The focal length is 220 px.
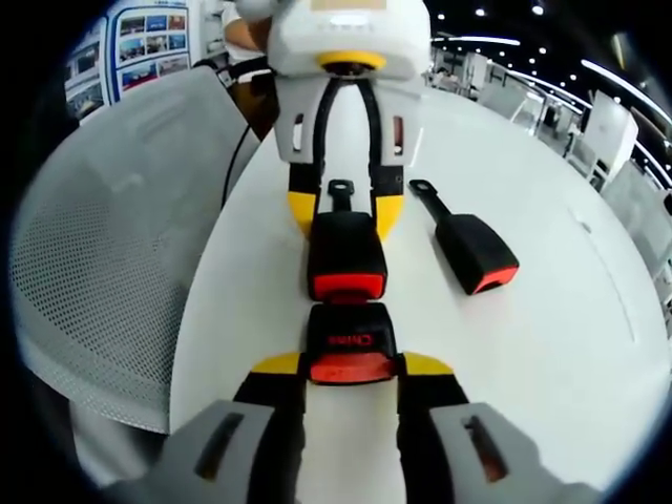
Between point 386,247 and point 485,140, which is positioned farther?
point 485,140

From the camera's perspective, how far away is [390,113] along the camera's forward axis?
116mm

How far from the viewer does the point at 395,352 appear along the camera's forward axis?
108 mm

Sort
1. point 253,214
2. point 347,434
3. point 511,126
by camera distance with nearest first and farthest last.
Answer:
point 347,434, point 253,214, point 511,126

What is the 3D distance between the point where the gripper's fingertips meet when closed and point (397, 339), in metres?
0.03

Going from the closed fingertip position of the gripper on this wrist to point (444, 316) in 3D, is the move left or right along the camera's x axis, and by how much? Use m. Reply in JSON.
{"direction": "right", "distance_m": 0.070}

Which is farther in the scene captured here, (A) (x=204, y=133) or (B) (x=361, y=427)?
(A) (x=204, y=133)

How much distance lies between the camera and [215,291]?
158 mm

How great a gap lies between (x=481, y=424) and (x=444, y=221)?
0.536 ft

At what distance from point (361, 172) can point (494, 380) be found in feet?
0.85

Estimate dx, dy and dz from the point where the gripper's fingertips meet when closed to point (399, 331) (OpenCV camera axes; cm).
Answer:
(3.4, -1.2, 1.4)

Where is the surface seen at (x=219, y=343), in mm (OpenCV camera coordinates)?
(-86, 61, 131)

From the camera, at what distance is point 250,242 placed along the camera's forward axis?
191mm

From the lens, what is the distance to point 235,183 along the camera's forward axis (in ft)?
0.94

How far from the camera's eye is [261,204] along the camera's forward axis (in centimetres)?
22.6

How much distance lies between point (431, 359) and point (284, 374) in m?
0.07

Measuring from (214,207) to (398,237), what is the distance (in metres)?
0.23

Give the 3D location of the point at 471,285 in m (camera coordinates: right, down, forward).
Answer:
(0.095, 0.020, 0.144)

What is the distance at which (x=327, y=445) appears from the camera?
0.305 ft

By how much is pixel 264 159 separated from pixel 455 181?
0.915 ft

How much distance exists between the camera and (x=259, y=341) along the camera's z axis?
134 mm

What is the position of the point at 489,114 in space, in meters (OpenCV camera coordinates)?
(0.739, -0.715, 0.760)

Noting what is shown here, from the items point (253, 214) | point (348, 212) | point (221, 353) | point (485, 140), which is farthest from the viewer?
point (485, 140)

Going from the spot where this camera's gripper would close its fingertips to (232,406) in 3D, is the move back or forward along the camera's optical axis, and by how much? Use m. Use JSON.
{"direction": "back", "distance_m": 0.069}

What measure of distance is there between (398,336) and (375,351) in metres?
0.04

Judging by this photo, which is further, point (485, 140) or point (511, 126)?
point (511, 126)

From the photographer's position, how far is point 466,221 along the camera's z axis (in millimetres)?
173
